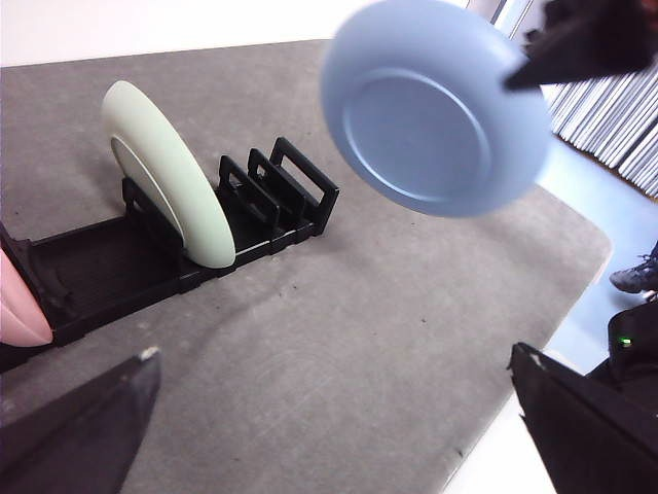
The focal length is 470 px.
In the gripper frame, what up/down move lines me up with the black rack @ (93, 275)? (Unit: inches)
4.8 inches down.
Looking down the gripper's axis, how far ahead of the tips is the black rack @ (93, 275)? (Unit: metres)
0.331 metres.
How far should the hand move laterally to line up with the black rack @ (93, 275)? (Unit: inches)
9.8 inches to the left.
